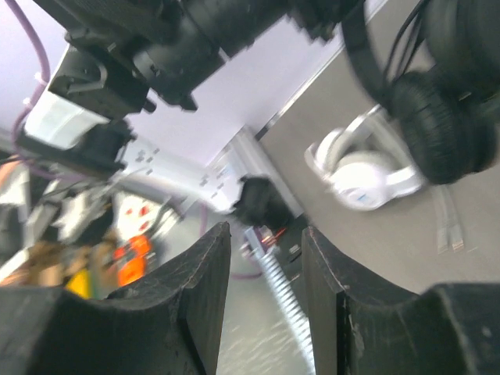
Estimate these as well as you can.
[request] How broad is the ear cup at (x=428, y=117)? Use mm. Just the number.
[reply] 31
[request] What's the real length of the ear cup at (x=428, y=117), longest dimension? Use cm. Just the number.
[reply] 6.5
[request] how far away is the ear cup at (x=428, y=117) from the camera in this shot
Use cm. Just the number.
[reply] 17.2
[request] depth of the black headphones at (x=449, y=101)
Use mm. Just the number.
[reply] 166
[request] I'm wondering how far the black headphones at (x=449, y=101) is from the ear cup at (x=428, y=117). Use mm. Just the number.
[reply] 12
